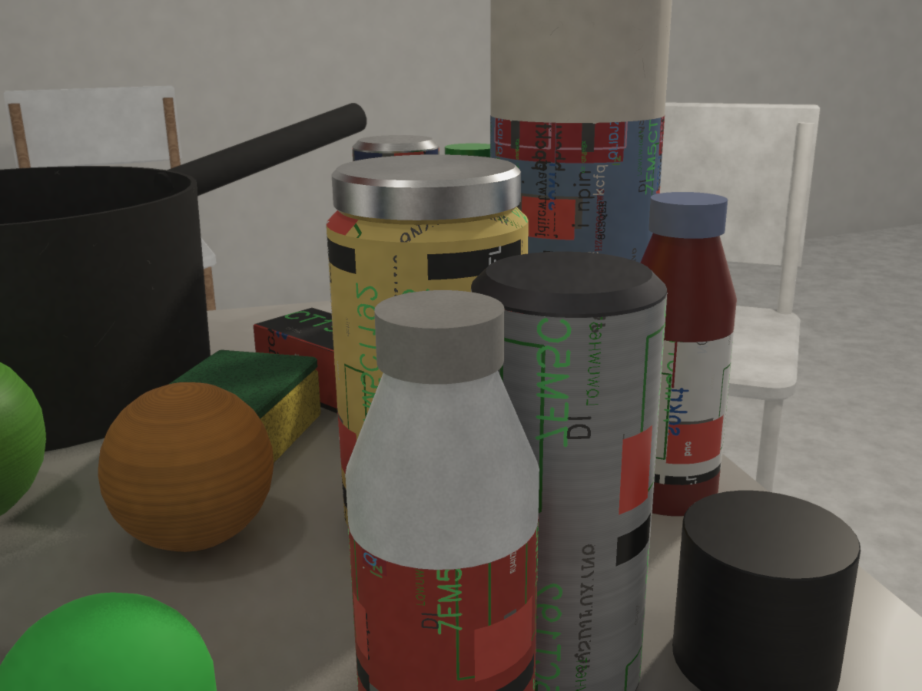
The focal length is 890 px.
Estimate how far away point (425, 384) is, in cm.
19.9
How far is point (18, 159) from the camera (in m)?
2.319
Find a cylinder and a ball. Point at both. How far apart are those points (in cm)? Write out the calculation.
Cylinder: pixel (763, 593), depth ≈ 25.5 cm
Ball: pixel (185, 467), depth ≈ 32.3 cm
Gap in the image plane ≈ 18.9 cm
Depth gap = 32.3 − 25.5 = 6.8 cm
Total distance = √(gap in the image plane² + depth gap²) = √(18.9² + 6.8²) = 20.1 cm
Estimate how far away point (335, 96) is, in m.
3.213
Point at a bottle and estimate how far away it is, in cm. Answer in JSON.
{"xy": [691, 345], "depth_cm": 35.3}
